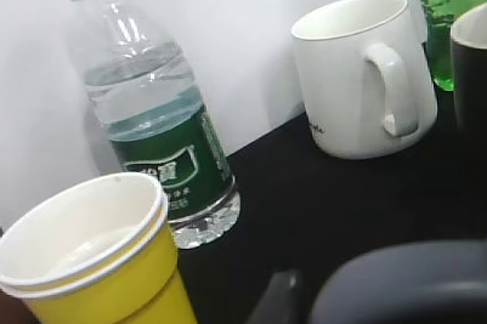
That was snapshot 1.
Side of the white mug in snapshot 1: right.
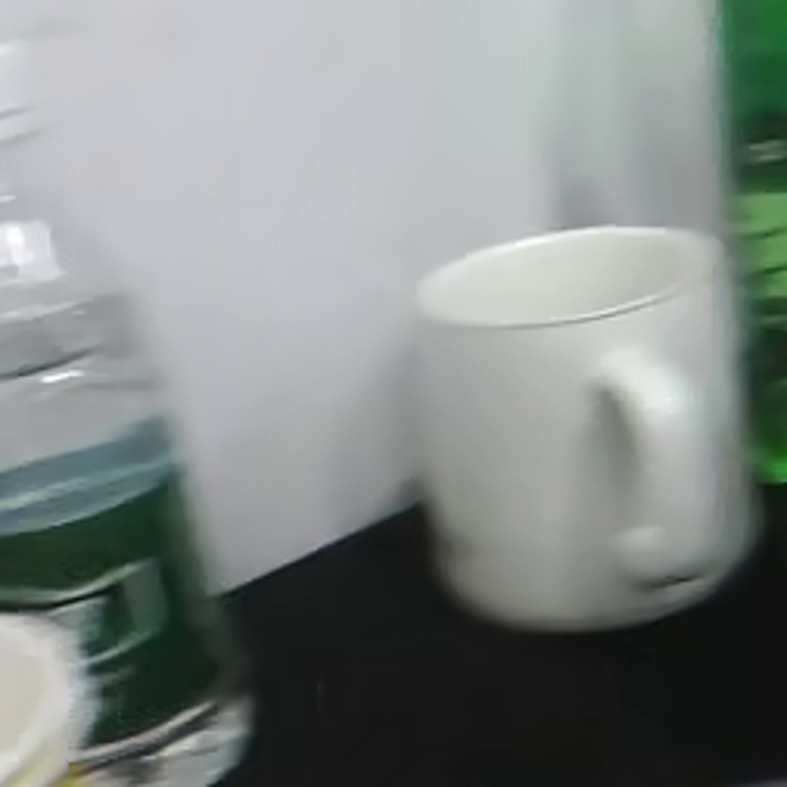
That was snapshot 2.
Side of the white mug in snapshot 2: right.
